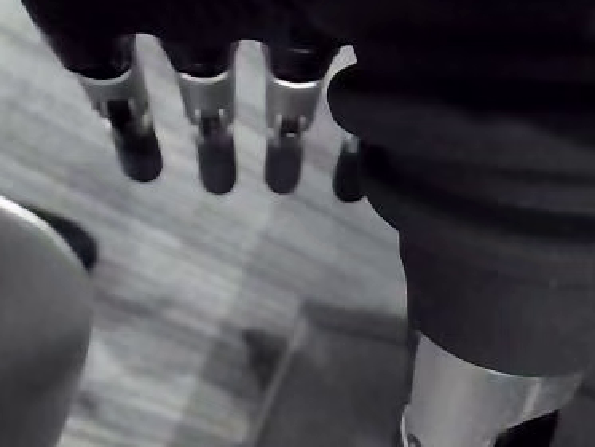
Q1. What's the distance from my viewpoint to point (469,241)?
1) 42 millimeters 2) 124 millimeters 3) 72 millimeters
A1. 3) 72 millimeters

Q2. Depth of point (222,316) from the viewer?
1) 626 millimeters 2) 333 millimeters 3) 1176 millimeters
A2. 1) 626 millimeters

Q3. Next, the distance between point (469,241) and point (407,130). Give it in millimeters.
A3. 19 millimeters

Q4. Which lies at a shorter distance from the camera: point (114,48) or point (319,235)?
1) point (319,235) 2) point (114,48)
A4. 2) point (114,48)

Q5. Which is nearest the camera out of point (204,361) and point (407,130)?
1) point (204,361) 2) point (407,130)
A5. 2) point (407,130)

Q6. Work out how far point (232,243) is from the camera's viewpoint.
1) 640 millimeters 2) 359 millimeters
A6. 1) 640 millimeters

Q7. How far apart are point (222,316) and point (319,235) in real space, point to point?
1) 87 millimeters 2) 179 millimeters
A7. 2) 179 millimeters

